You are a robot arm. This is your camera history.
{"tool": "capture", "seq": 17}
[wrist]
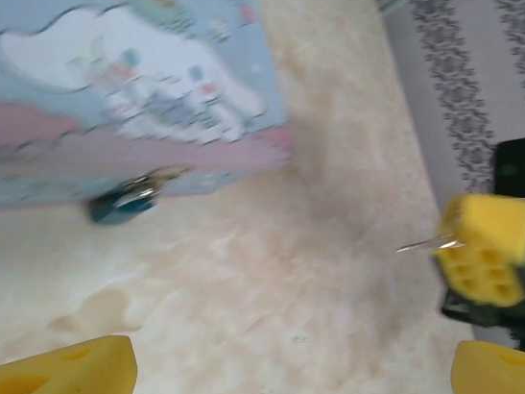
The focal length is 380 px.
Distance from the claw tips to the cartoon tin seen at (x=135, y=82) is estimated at 129 millimeters.
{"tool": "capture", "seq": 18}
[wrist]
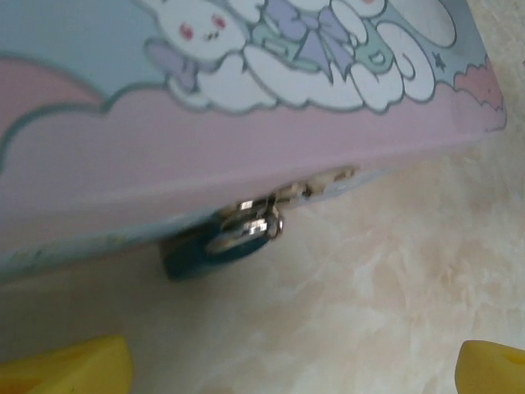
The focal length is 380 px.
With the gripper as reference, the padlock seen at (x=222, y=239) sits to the left.
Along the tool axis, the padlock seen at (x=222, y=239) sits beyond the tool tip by 11 millimeters.
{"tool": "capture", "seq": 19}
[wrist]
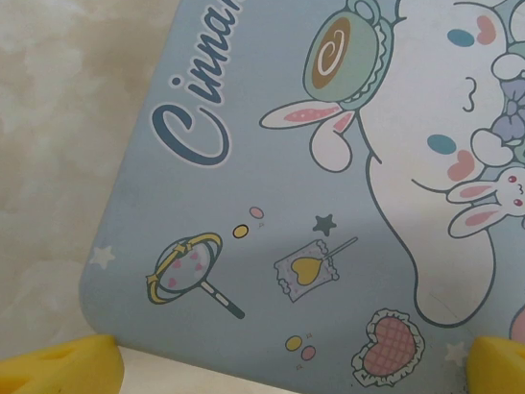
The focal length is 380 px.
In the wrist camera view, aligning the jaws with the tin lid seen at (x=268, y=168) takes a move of 7 millimeters to the left and 41 millimeters up.
